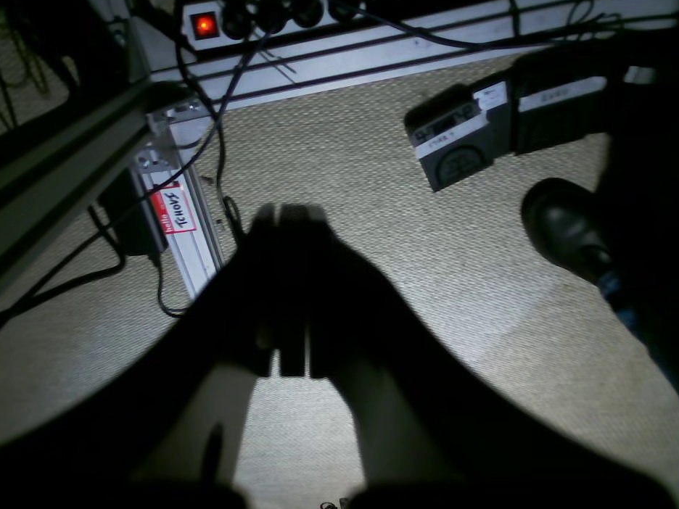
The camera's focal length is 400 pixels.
From the lens, the spot at (185,44) is about 39.7 cm away.
The Euclidean distance from the spot at (439,291) to the spot at (159,71) measures 65.1 cm.
The estimated distance from the spot at (185,44) to the spot at (497,252) is 65.7 cm.
The depth of the spot at (450,275) is 82.9 cm.
From where the picture was taken, the spot at (439,291) is about 84.5 cm away.
